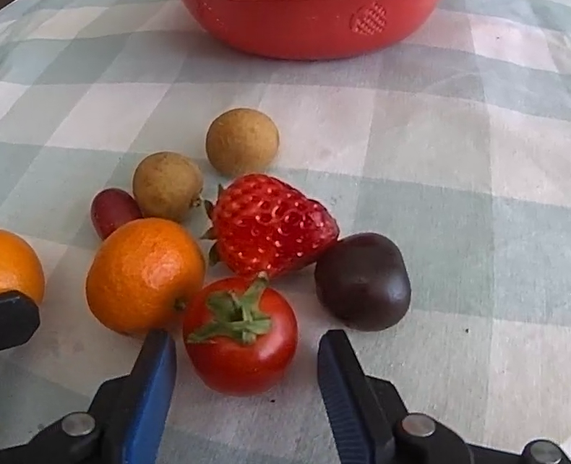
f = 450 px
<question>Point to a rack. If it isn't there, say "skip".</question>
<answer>skip</answer>
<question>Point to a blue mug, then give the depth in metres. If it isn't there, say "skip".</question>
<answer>skip</answer>
<question>What's the range from the camera to the spot at pixel (255, 27)? A rough figure will do.</question>
<answer>Approximately 0.19 m.</answer>
<question>Measure the spot at pixel (423, 0) to the table near (567, 198), straight line. A rough figure will do. If it isn't there, say "skip".</question>
<answer>Approximately 0.11 m.</answer>
